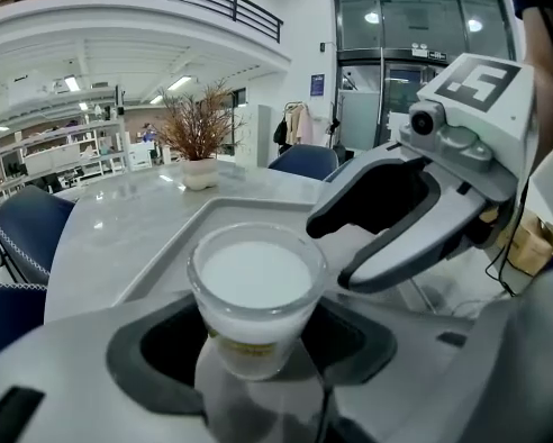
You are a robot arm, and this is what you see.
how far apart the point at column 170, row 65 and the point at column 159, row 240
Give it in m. About 4.59 m.
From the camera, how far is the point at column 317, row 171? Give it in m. About 0.85 m.
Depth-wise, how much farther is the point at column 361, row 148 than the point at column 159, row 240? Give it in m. About 2.95 m.
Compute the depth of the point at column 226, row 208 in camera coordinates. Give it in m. About 0.29 m.
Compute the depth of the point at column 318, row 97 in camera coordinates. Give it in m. About 2.90 m.
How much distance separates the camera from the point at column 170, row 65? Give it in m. About 2.39 m.
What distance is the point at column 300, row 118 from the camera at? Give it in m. About 2.82 m.
